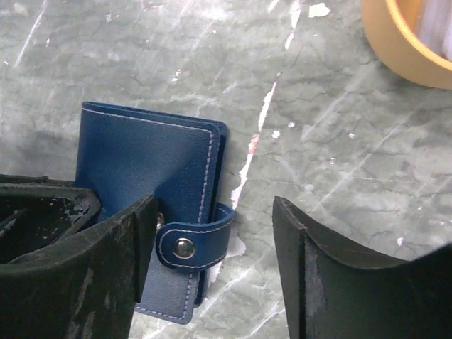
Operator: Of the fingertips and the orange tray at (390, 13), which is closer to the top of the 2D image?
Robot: The orange tray at (390, 13)
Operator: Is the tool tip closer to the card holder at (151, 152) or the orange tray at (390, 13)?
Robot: The card holder
